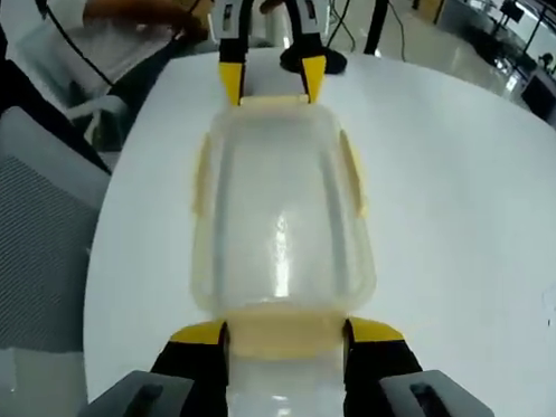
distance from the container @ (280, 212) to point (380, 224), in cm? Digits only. 9.6
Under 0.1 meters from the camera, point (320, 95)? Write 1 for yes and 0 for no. 0
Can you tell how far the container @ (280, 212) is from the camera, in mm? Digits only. 187
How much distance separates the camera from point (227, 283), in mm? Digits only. 157
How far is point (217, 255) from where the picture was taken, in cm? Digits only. 16.9
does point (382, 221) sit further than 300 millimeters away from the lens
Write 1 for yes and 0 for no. 0
